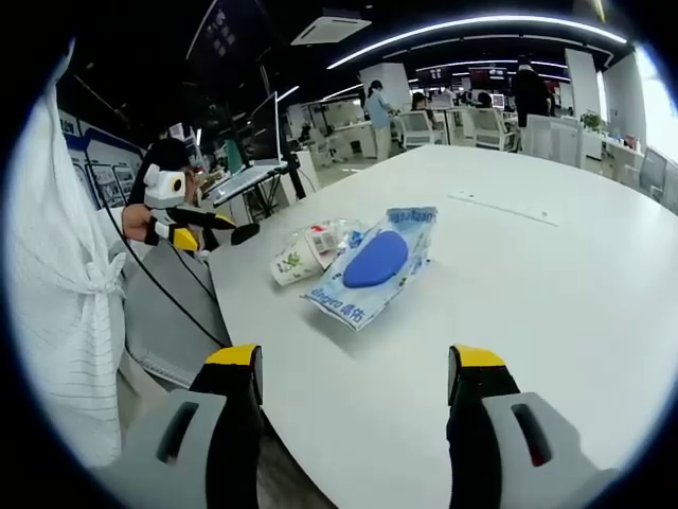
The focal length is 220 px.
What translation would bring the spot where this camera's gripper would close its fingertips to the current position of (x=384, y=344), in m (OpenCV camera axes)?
(0.029, 0.061, 0.122)

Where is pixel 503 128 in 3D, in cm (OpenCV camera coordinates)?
(179.7, -138.9, 189.6)

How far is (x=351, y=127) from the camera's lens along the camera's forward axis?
4.310 metres

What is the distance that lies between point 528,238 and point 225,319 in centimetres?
57.6

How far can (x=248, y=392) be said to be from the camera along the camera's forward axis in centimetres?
6.1

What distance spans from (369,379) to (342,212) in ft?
1.468

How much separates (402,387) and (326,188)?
727mm

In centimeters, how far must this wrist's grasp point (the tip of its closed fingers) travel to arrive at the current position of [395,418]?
12.5

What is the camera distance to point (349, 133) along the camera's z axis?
4458 mm

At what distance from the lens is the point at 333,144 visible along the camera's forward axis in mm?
4562

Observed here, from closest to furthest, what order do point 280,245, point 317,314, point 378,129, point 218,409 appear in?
point 218,409 < point 317,314 < point 280,245 < point 378,129

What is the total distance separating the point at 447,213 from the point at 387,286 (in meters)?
0.283

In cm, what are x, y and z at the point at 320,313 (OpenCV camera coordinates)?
(-4.4, 9.7, 31.6)

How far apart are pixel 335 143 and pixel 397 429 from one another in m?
5.053

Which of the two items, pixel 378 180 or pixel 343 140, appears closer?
pixel 378 180

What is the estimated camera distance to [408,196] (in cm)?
57.9

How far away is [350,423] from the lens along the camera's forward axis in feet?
0.571

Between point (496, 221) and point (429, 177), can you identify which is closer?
point (496, 221)

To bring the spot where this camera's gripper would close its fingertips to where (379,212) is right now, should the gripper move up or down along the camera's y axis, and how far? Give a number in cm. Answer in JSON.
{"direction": "up", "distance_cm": 14.0}

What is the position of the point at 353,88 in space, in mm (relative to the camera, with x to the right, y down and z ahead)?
(69, -3892, 4501)

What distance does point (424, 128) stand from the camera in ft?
8.589

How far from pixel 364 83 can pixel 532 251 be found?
577.6cm

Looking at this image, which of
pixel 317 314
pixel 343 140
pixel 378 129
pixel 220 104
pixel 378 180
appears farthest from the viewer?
pixel 343 140

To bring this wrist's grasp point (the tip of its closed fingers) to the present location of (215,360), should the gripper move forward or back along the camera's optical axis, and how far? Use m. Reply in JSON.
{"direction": "back", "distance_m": 0.052}

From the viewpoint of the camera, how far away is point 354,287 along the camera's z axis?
29.2 centimetres

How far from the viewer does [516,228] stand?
1.154 feet

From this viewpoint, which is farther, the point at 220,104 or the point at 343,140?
the point at 343,140
